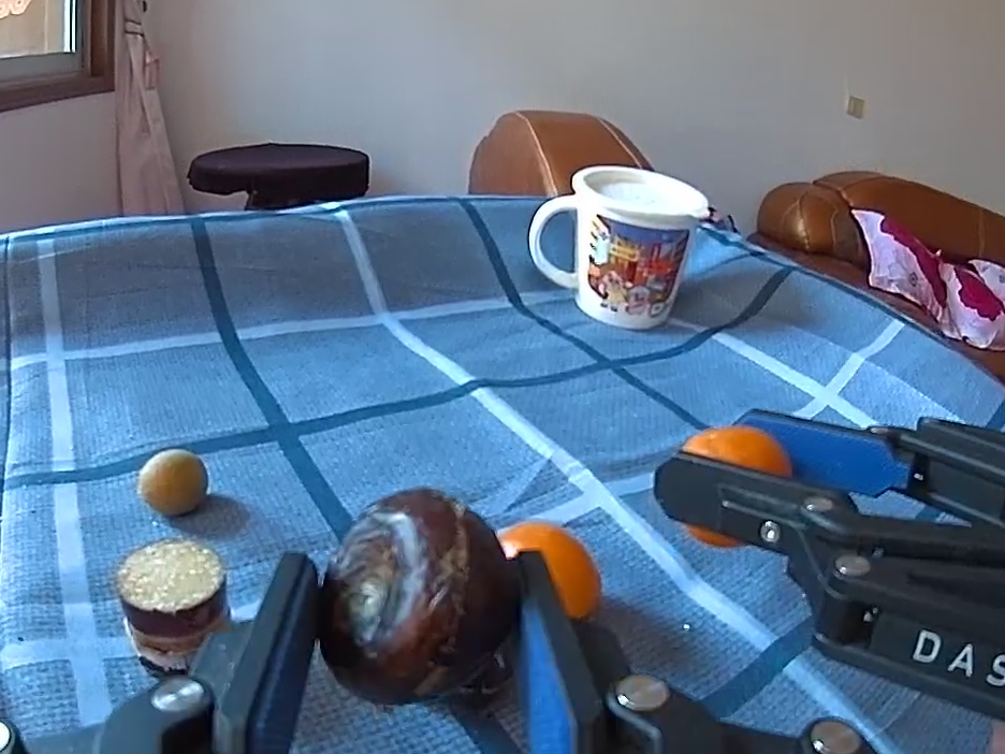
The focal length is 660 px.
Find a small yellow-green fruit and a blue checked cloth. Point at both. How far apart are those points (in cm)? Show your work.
Small yellow-green fruit: at (172, 481), depth ≈ 24.2 cm
Blue checked cloth: at (213, 368), depth ≈ 35.2 cm
Offset in the image plane ≈ 5.2 cm
Depth offset = 35.2 − 24.2 = 11.0 cm
Total distance = √(offset in the image plane² + depth offset²) = √(5.2² + 11.0²) = 12.2 cm
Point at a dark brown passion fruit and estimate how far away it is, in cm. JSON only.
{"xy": [417, 610], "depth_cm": 9.9}
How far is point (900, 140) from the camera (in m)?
2.19
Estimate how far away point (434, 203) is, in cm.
48.8
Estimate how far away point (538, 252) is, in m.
0.47
